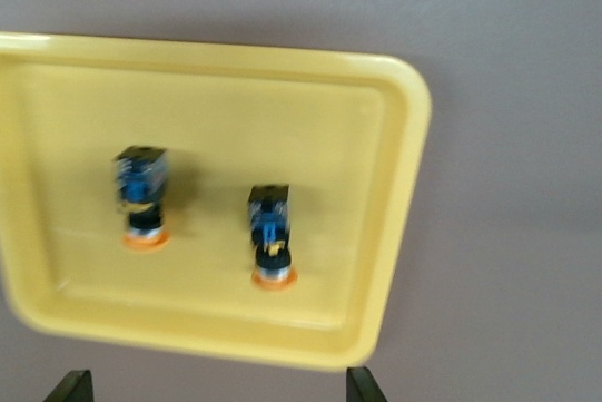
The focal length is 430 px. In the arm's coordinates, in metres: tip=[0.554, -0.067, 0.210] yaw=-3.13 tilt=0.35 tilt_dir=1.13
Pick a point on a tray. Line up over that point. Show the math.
Tray: pixel (331, 125)
Where the gripper would land: (267, 205)
Error right in the image ≈ 0.043 m
Error up in the image ≈ 0.053 m
Image right, in the arm's axes = (cos(yaw), sin(yaw)) = (cos(-3.13), sin(-3.13)) = (-1.000, -0.012)
Image up, in the arm's axes = (-sin(yaw), cos(yaw)) = (0.012, -1.000)
Move = error right · image right + error up · image up = 0.043 · (-1.000, -0.012) + 0.053 · (0.012, -1.000) = (-0.042, -0.054) m
Goal = tip + move = (0.554, -0.067) + (-0.042, -0.054) = (0.512, -0.121) m
Length of the move = √((-0.042)² + (-0.054)²) = 0.068 m
Lined up already (within 0.02 m)? 0.068 ≥ 0.02, so no
